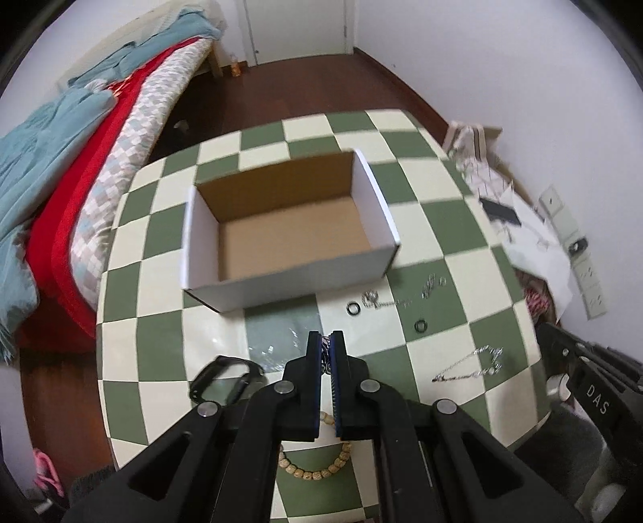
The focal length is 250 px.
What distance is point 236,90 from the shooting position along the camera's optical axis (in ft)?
4.137

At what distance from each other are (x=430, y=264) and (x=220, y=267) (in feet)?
0.751

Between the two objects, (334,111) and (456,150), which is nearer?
(456,150)

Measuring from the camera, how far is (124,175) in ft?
1.200

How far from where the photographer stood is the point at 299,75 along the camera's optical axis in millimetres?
1299

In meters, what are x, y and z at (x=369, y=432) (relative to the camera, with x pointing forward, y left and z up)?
(0.065, -0.014, -0.050)

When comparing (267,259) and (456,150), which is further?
(456,150)

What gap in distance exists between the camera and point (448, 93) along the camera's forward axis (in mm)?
813

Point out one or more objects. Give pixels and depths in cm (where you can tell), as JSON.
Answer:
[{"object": "black watch", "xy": [225, 378], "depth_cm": 20.9}, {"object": "checked table", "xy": [474, 225], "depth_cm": 26.9}, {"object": "bead bracelet", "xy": [317, 474]}, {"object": "thin chain", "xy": [385, 305]}, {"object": "open white cardboard box", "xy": [289, 262]}, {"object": "thin silver necklace", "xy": [470, 366]}]

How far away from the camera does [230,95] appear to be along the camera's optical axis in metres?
1.235

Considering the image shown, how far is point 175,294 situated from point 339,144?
0.299m

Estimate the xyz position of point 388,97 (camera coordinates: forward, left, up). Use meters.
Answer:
(1.148, -0.384, 1.033)

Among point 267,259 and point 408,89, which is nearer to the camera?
point 267,259

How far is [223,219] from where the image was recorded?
0.888 ft

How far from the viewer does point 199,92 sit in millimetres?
1322

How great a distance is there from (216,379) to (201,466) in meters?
0.188

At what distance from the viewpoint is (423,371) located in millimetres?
207

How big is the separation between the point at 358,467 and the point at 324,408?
0.227 ft
